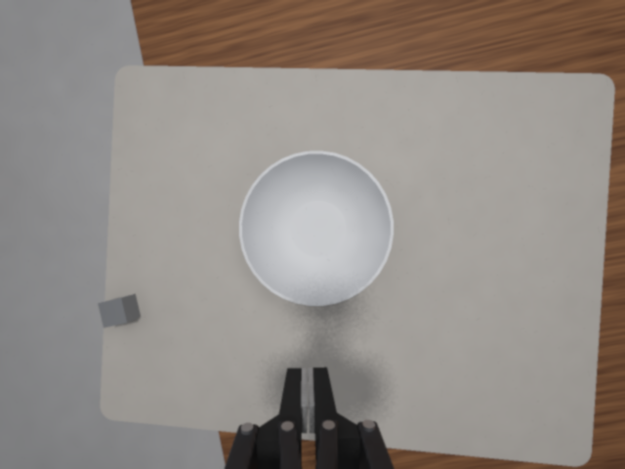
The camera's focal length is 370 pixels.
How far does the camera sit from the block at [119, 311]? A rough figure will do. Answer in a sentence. Relative to the camera, the block at [119, 311] sits at a depth of 430 millimeters.
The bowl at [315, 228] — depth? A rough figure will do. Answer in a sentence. The z-distance from the camera to the bowl at [315, 228] is 436 millimeters.
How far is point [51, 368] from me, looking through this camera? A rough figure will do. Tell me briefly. Point [51, 368] is at a depth of 1320 millimeters.
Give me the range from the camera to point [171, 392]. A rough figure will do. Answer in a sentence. The distance between the camera and point [171, 392] comes out to 457 millimeters.
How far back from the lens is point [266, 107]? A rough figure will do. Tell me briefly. The distance between the lens and point [266, 107] is 444 millimeters.
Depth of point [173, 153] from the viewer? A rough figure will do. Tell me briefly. From the lens, point [173, 153] is about 454 millimeters away.
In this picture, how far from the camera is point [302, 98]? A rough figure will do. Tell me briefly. The z-distance from the camera to point [302, 98] is 440 millimeters.
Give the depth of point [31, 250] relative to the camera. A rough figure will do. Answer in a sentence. The distance between the camera and point [31, 250] comes out to 1322 millimeters.
